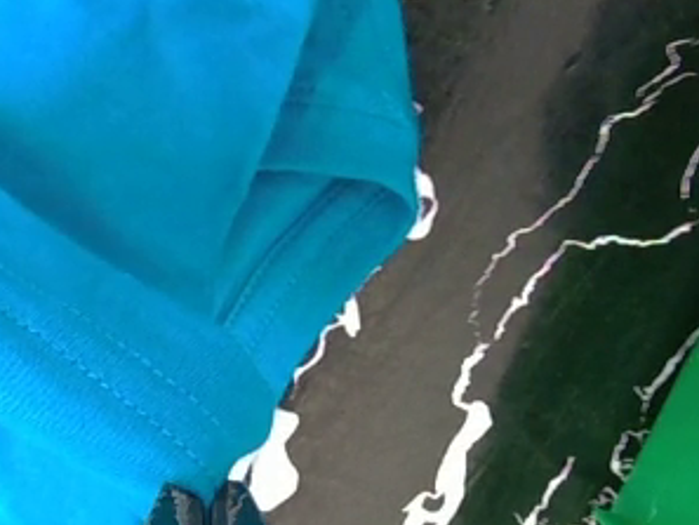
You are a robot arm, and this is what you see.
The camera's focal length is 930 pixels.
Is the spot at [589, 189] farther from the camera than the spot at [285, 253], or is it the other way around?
spot at [589, 189]
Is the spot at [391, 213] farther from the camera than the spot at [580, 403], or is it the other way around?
spot at [580, 403]
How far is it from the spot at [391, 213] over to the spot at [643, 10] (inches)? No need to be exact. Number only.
3
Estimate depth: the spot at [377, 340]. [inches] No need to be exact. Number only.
9
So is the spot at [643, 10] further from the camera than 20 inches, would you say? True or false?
False.
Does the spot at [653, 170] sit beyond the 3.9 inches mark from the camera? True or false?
True.
